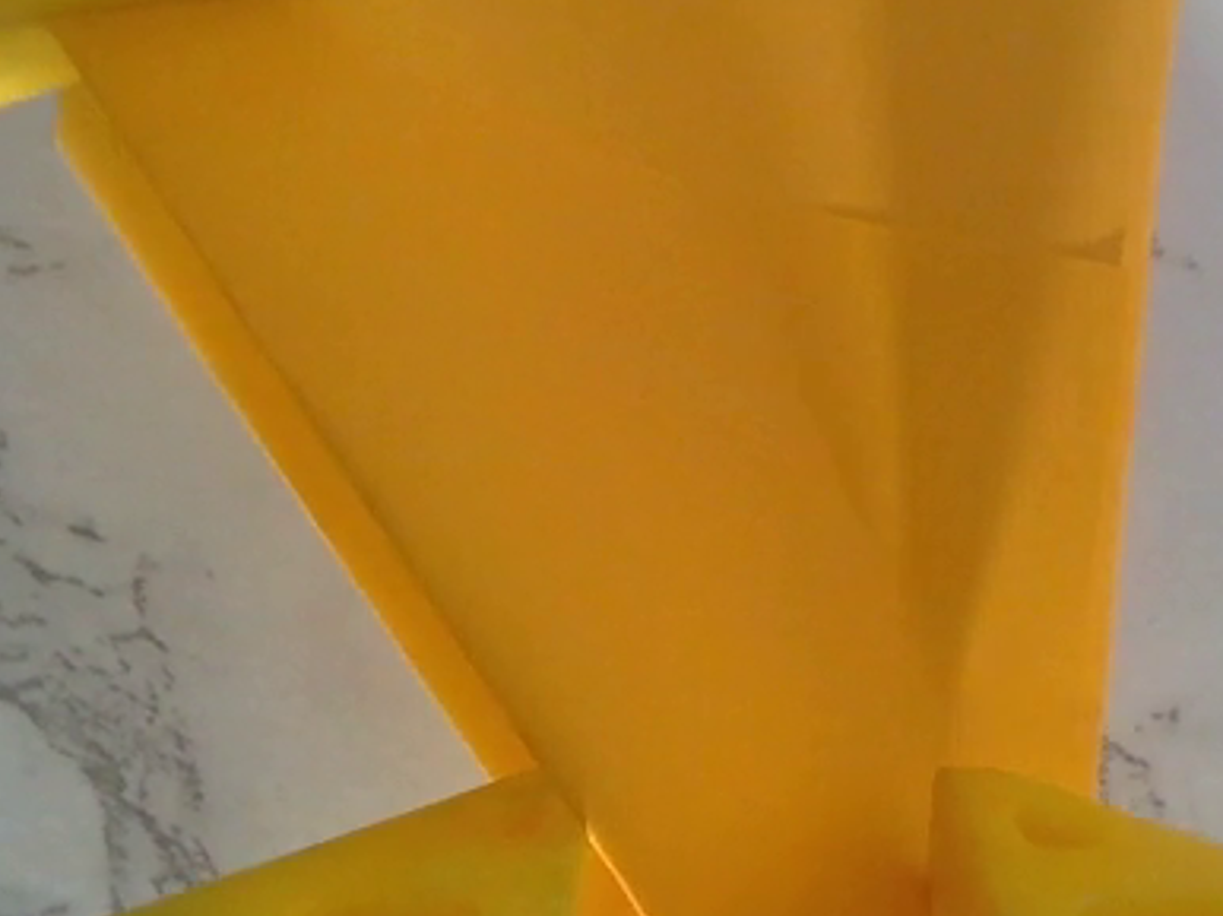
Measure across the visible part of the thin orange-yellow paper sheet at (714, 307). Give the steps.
Physical span ≈ 8.8 cm
Edge pixels: (138, 248), (1134, 350)
Apparent span = √((1134 − 138)² + (350 − 248)²) = 1001 px
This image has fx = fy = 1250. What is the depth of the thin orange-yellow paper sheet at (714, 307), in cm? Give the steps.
Depth = focal length × physical span ÷ apparent span = 1250 × 8.8 ÷ 1001 = 11.0 cm
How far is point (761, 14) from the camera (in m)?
0.11
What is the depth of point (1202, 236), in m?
0.12
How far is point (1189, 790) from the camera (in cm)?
10.8
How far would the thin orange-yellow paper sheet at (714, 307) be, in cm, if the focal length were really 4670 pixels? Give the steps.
Depth = focal length × physical span ÷ apparent span = 4670 × 8.8 ÷ 1001 = 41.1 cm
